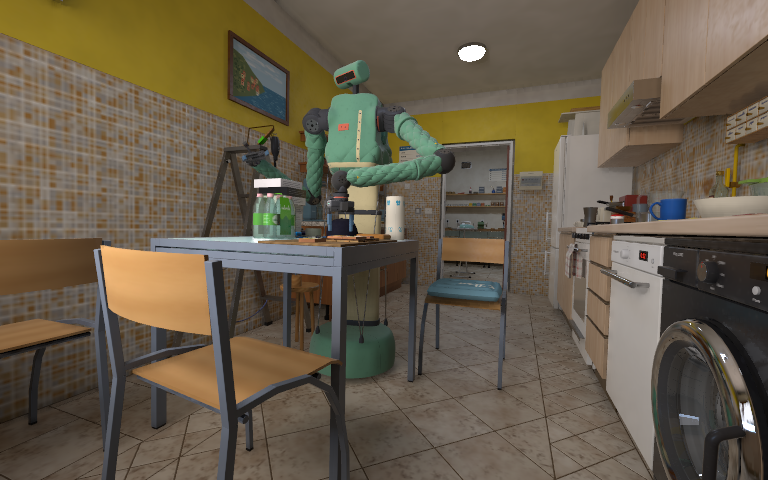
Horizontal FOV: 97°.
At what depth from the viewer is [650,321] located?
3.699 ft

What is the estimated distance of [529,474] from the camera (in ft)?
3.94

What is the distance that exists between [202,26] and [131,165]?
43.08 inches

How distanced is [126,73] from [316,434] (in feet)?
6.82

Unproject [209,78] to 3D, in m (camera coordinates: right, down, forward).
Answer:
(-1.193, -1.104, 2.324)

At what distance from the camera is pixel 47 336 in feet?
3.84

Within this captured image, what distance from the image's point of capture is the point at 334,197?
146.7 centimetres

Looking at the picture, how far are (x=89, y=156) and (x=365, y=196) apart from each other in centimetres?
143.9

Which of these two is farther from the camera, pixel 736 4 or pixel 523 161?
pixel 523 161

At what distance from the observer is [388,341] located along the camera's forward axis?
2024mm

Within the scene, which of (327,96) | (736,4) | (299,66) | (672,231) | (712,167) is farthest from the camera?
(327,96)

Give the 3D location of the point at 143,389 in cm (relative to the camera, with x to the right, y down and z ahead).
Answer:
(-123.7, 76.9, 174.9)

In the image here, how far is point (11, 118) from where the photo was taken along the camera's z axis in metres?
1.43

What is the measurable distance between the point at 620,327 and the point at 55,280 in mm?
2104

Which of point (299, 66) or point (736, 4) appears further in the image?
point (299, 66)

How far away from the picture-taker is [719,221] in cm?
70.7

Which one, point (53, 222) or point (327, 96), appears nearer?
point (53, 222)

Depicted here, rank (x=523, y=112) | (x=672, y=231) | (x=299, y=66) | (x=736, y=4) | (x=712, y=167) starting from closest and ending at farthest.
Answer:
(x=672, y=231)
(x=736, y=4)
(x=712, y=167)
(x=299, y=66)
(x=523, y=112)

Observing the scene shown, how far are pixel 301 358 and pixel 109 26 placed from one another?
200.4 cm

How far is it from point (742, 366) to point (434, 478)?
36.85 inches

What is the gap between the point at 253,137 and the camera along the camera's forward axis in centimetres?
272.6

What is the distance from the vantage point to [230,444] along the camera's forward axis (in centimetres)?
68.6

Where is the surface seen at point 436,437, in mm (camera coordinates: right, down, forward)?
(217, 815, 1403)
